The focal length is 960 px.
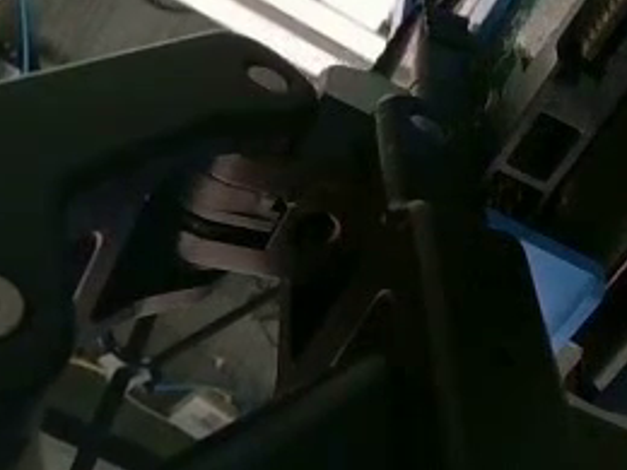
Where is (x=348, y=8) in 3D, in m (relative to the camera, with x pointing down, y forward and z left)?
(-0.109, 0.459, -0.017)

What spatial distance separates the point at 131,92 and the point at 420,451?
0.05 metres

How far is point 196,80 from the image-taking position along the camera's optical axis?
0.347 ft

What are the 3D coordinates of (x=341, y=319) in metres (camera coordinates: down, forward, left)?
(0.009, 0.102, -0.003)

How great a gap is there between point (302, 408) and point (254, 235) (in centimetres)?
3.6

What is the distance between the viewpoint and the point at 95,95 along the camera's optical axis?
3.85 inches

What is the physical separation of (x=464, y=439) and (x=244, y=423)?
0.02 metres

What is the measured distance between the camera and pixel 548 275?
4.70 inches

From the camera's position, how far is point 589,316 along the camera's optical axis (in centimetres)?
12.6

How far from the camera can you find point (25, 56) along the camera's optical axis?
4.741 feet

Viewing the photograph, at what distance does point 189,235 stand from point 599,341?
0.06 metres

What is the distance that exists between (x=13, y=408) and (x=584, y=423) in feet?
0.16

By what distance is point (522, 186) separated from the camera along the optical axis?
11.6 cm

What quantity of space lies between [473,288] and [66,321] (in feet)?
0.12

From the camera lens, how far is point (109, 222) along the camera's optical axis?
97 millimetres

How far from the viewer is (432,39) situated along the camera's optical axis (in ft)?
0.46

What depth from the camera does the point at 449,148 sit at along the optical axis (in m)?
0.11

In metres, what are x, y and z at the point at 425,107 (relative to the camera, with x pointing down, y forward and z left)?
(-0.016, 0.120, -0.014)
